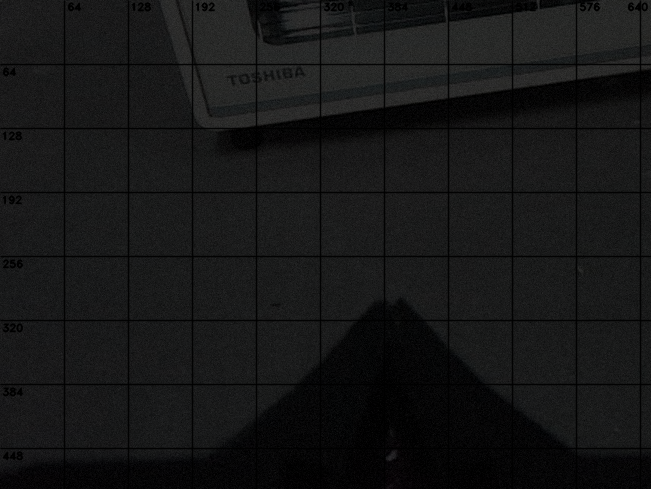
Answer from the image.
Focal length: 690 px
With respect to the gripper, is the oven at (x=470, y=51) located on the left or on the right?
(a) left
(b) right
b
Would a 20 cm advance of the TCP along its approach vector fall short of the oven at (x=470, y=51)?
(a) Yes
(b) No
a
